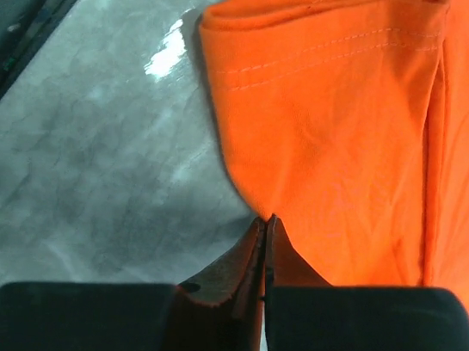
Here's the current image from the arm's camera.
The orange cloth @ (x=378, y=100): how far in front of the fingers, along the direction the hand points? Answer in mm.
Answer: roughly 47 millimeters
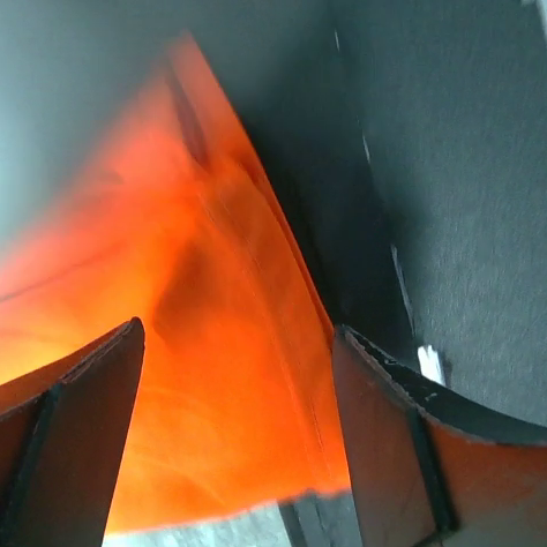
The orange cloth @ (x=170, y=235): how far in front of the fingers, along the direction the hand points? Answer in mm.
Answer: roughly 34 millimeters
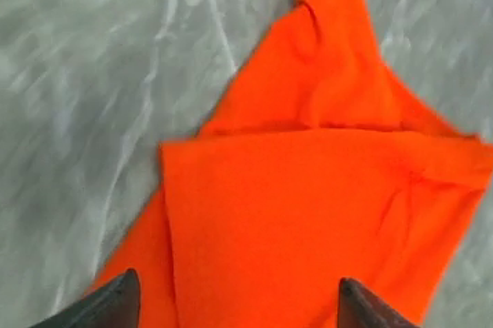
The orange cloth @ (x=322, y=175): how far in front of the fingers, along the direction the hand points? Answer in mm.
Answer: roughly 150 millimeters
